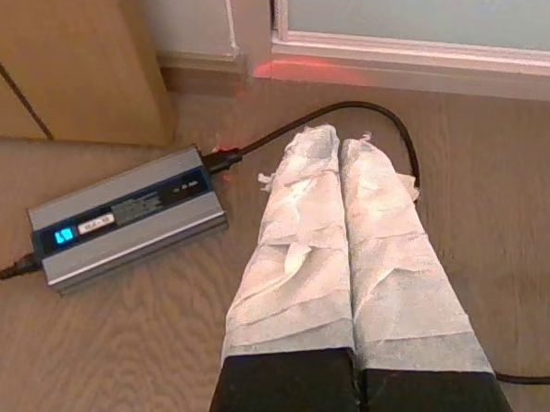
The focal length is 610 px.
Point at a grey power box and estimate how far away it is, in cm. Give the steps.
Location: (148, 210)
Edges: (36, 255), (211, 185)
Size in the image = sqrt((211 - 36)**2 + (255 - 185)**2) = 188 px
Physical size ~ 21.1 cm
Depth = focal length * physical size / size in the image = 610 * 21.1 / 188 = 68.5 cm
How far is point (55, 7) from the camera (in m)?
0.54
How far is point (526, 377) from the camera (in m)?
0.67
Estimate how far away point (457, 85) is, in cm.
80.5
